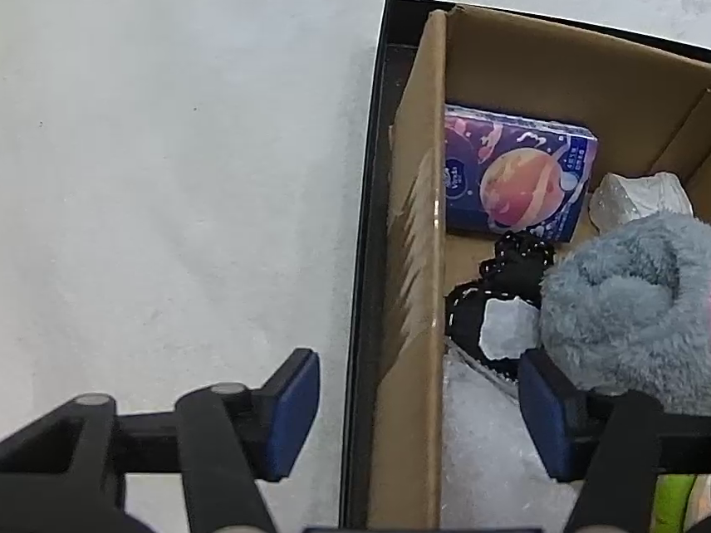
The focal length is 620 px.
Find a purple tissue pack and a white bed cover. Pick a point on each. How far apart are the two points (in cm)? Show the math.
Purple tissue pack: pixel (513, 173), depth ≈ 26.0 cm
White bed cover: pixel (112, 188), depth ≈ 28.9 cm
Gap in the image plane ≈ 19.7 cm
Depth gap = 28.9 − 26.0 = 2.9 cm
Straight-line distance = √(gap in the image plane² + depth gap²) = √(19.7² + 2.9²) = 19.9 cm
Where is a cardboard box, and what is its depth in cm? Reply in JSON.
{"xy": [693, 119], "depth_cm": 26.4}
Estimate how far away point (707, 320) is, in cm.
18.9
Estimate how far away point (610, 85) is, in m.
0.255
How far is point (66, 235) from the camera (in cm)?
26.9
